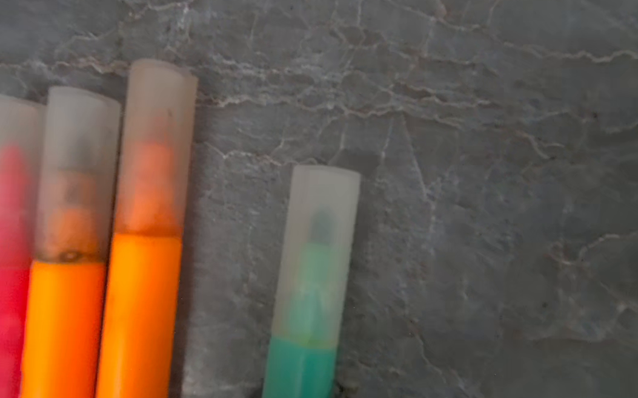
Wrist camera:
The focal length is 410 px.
What distance separates point (x=86, y=276) from the camera (centimetres)? Just the number.

9

What distance separates the green pen @ (x=303, y=376) from the camera (centimetres)? Just the number.

9

What distance separates point (x=398, y=394) from the camera (centimetres)? Just the number.

10

What distance separates point (x=431, y=128) from the camera (centimetres)? Just the number.

10

What distance separates point (x=351, y=233) from the camera (centimetres)? Just the number.

10

What distance separates point (x=134, y=258) from the camera (centimetres)? Just the number.

8

